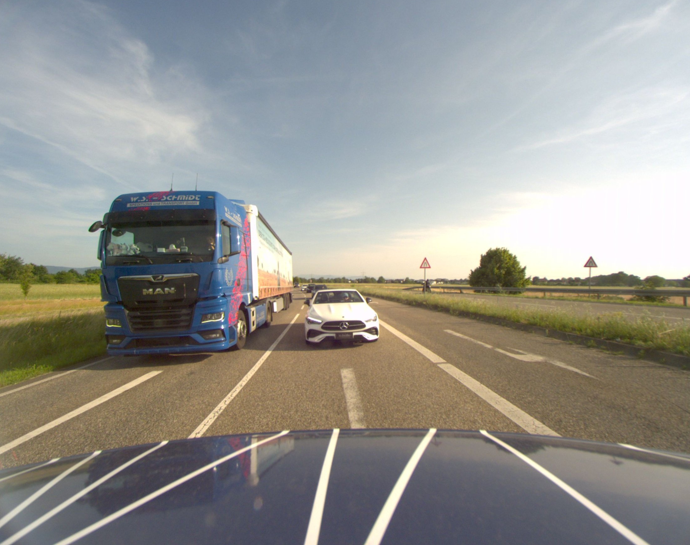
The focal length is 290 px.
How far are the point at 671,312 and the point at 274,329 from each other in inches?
641

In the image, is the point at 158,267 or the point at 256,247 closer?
the point at 158,267

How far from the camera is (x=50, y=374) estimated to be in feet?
17.8

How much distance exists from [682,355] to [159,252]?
1063 centimetres

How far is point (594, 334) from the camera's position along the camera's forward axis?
687cm

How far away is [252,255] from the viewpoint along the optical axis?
8.46m

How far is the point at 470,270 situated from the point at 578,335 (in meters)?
30.3

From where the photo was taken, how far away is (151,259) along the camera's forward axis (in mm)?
6605

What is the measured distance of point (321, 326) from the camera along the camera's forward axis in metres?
6.51

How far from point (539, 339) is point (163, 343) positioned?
29.4ft

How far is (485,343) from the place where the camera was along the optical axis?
24.3ft

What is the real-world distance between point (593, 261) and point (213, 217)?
897 inches

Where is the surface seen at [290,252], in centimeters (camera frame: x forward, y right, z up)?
(2074, -401, 138)

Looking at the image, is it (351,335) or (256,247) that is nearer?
(351,335)

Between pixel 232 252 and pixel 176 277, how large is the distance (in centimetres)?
115

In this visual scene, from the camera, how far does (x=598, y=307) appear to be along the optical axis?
14914 mm

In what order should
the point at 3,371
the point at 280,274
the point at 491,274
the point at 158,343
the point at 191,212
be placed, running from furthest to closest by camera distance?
the point at 491,274 > the point at 280,274 > the point at 3,371 > the point at 191,212 > the point at 158,343

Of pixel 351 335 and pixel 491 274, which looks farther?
pixel 491 274

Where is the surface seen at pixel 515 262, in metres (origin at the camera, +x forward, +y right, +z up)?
(32.39, 18.87, 0.97)

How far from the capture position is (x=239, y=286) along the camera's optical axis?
6975 millimetres

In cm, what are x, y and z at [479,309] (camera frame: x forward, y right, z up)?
(1194, 553, -157)

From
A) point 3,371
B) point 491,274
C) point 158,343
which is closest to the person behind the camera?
point 158,343

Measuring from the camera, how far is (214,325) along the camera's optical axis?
5.74 m
